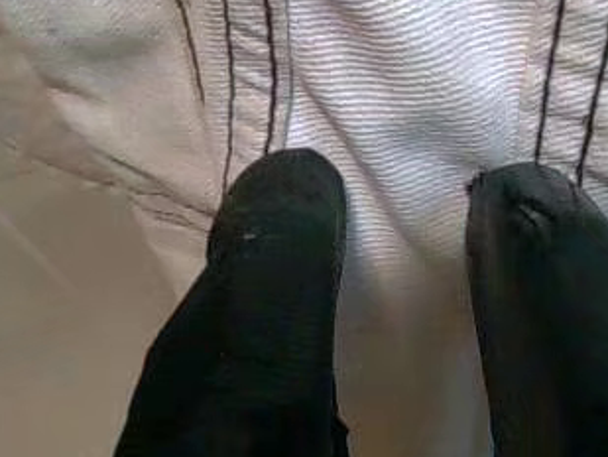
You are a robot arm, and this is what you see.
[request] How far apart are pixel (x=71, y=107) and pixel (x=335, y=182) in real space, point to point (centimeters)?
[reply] 6.6
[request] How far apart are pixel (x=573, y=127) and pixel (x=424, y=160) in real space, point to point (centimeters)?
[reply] 1.9
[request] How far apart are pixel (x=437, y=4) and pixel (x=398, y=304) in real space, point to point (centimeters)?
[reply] 4.2
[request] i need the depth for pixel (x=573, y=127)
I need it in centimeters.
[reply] 9.7
